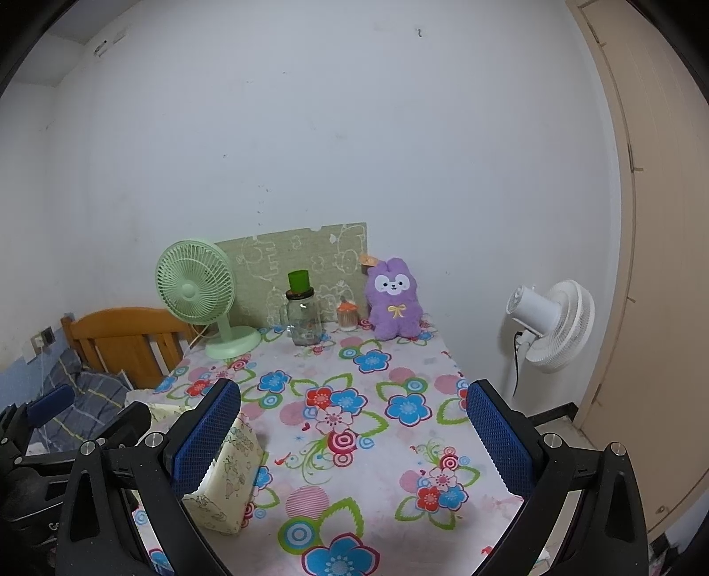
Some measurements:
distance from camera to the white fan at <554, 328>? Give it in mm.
614 mm
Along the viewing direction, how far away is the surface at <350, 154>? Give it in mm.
664 mm
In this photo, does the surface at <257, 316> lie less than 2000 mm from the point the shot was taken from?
Yep
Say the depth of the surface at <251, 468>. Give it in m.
0.306 m
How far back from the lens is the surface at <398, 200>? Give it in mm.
710 mm
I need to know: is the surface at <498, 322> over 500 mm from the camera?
Yep
